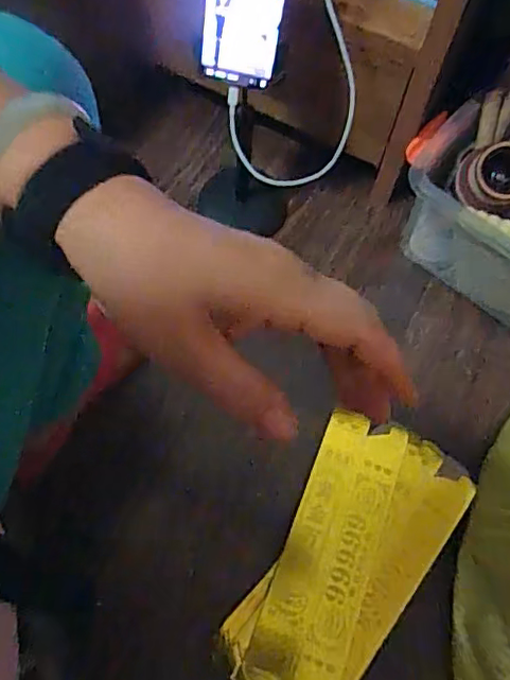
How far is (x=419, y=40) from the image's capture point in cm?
55.2

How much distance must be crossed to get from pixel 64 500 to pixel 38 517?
0.03 meters

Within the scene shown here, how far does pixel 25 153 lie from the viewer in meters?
0.24

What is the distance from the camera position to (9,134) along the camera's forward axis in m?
0.24

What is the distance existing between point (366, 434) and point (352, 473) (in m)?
0.04

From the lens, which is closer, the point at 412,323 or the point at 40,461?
the point at 40,461

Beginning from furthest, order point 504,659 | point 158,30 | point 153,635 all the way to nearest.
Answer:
point 158,30 → point 153,635 → point 504,659

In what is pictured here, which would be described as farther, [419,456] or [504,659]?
[419,456]

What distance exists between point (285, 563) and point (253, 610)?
49mm

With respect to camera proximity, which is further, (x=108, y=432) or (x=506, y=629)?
(x=108, y=432)

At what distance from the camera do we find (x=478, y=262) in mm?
721

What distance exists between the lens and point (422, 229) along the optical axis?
0.74 meters

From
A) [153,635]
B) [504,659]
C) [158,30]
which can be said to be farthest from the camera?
[158,30]

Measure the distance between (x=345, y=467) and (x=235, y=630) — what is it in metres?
0.18

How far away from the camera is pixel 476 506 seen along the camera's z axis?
61.1cm

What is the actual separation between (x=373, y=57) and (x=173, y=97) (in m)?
0.33

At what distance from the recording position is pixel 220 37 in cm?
54.0

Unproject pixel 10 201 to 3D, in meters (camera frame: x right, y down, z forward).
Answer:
(-0.100, -0.058, 0.238)

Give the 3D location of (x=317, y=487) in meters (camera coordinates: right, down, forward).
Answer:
(0.063, 0.145, 0.622)

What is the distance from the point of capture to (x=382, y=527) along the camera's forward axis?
601mm

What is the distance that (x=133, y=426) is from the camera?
65.4 centimetres

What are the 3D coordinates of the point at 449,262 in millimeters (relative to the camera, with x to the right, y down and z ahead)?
(243, -101, 738)

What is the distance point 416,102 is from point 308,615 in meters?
0.54
